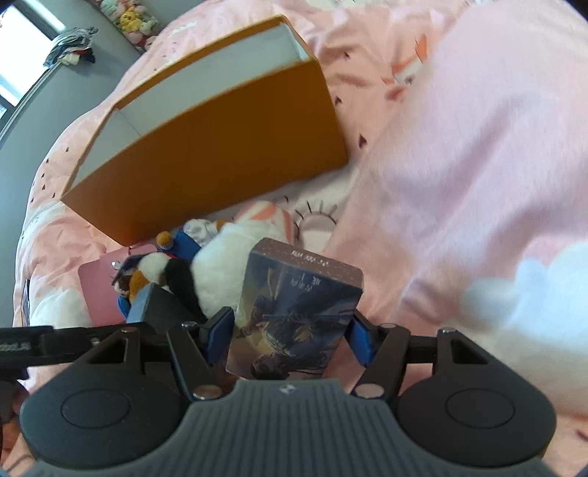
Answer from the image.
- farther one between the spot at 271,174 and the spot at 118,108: spot at 118,108
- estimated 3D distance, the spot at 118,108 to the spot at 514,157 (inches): 20.2
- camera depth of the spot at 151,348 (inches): 3.2
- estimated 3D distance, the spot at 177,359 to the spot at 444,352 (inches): 3.1
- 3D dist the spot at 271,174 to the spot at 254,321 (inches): 7.3
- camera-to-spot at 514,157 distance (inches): 3.8
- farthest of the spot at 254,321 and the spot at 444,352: spot at 254,321
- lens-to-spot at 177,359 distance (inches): 2.7
